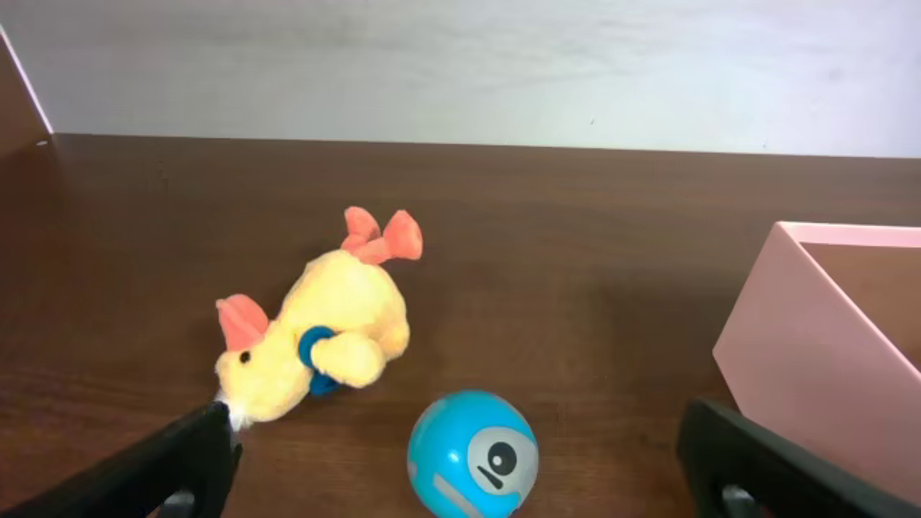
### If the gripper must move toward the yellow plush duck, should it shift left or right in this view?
Left

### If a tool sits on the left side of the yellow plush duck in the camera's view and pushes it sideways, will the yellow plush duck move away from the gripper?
No

